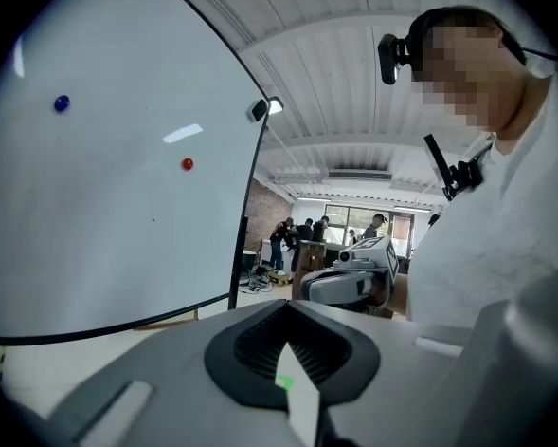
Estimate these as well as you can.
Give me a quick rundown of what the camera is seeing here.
The view is a fisheye shot of an indoor workspace, with a large white panel on the left and a person in a white top and head-mounted gear close by on the right. Several people are gathered in the background near a brick wall and windows. Part of the gripper hardware fills the bottom of the frame.

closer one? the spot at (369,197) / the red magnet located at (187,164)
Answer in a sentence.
Between the spot at (369,197) and the red magnet located at (187,164), the one that comes first in depth is the red magnet located at (187,164).

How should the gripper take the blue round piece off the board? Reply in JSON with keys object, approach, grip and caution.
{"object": "blue round piece on the white board", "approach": "straight in, perpendicular to the board", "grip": "light pinch on opposite sides of the rim", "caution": "pull away gently and don't scrape or push the board"}

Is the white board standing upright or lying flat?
Standing upright

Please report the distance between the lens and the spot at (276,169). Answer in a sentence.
Relative to the camera, the spot at (276,169) sits at a depth of 3.71 m.

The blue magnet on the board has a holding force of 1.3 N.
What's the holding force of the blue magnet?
The blue magnet's holding force is 1.3 N.

